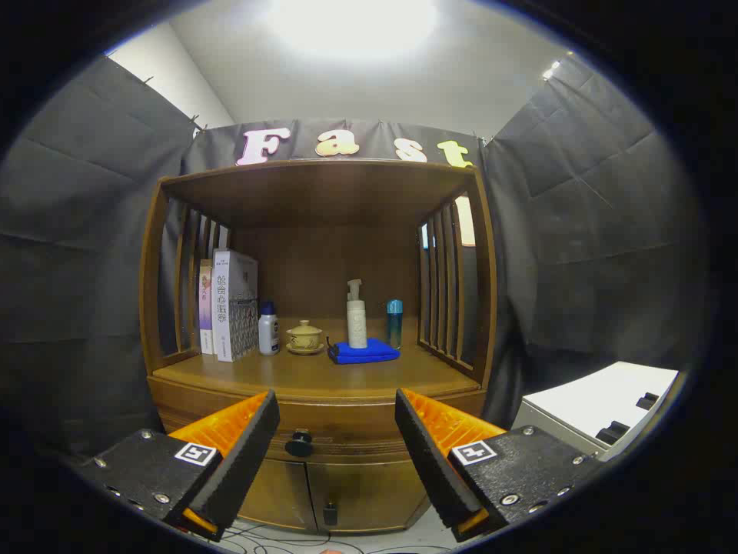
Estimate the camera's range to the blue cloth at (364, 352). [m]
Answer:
roughly 0.481m
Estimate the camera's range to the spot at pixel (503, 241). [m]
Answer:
roughly 1.148m
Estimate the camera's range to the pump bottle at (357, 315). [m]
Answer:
roughly 0.565m
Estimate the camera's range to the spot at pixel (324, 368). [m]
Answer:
roughly 0.431m
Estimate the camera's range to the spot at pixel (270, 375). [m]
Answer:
roughly 0.372m
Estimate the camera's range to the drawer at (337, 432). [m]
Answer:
roughly 0.280m
